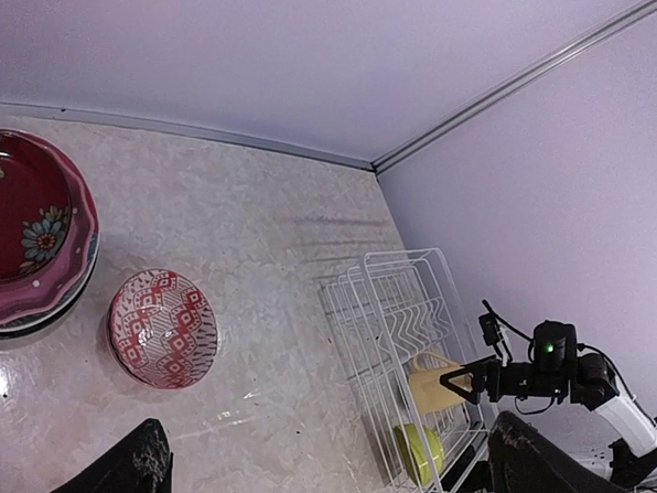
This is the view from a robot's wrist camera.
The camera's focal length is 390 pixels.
(1) What is the depth value of the surface at 443,158?
Options: 943 millimeters | 1664 millimeters
Solution: 943 millimeters
(2) What's the depth to the surface at 463,458?
Options: 6917 millimeters | 1549 millimeters | 733 millimeters | 3274 millimeters
Solution: 733 millimeters
(3) From the camera, how far is the surface at 88,142?
Options: 927 millimeters | 423 millimeters | 285 millimeters | 626 millimeters
Solution: 423 millimeters
(4) What's the additional depth of the surface at 344,21 compared with the surface at 132,278?
Options: 1183 millimeters | 606 millimeters | 310 millimeters | 159 millimeters
Solution: 159 millimeters
(5) Which would the camera see as farther away: the surface at 20,12 or the surface at 487,370?
Options: the surface at 487,370 | the surface at 20,12
Solution: the surface at 487,370
